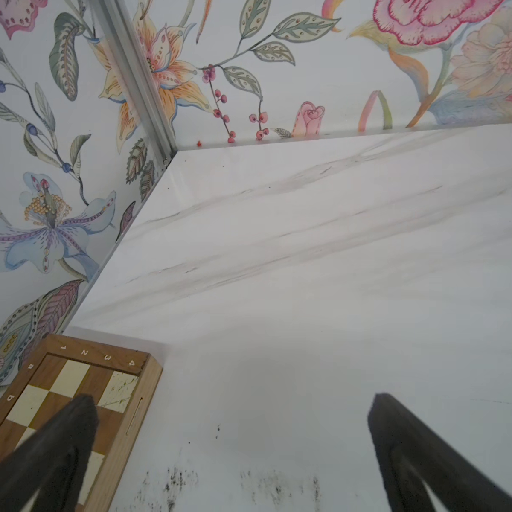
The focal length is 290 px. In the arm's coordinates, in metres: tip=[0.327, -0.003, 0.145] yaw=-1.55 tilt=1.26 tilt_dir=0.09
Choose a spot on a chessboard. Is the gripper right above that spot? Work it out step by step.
Chessboard: pixel (76, 376)
Where the gripper would land: (279, 484)
Offset right in the picture ≈ -0.165 m
Offset up in the picture ≈ 0.071 m
Picture right, in the arm's axes = (cos(yaw), sin(yaw)) = (cos(-1.55), sin(-1.55)) = (0.021, -1.000)
Picture up, in the arm's axes = (-sin(yaw), cos(yaw)) = (1.000, 0.021)
Move = offset right × picture right + offset up × picture up = -0.165 × (0.021, -1.000) + 0.071 × (1.000, 0.021) = (0.068, 0.166) m
Target = tip + move = (0.327, -0.003) + (0.068, 0.166) = (0.395, 0.163) m
Length of the move = √(0.068² + 0.166²) = 0.179 m
Lined up (within 0.02 m)? 0.179 ≥ 0.02, so no
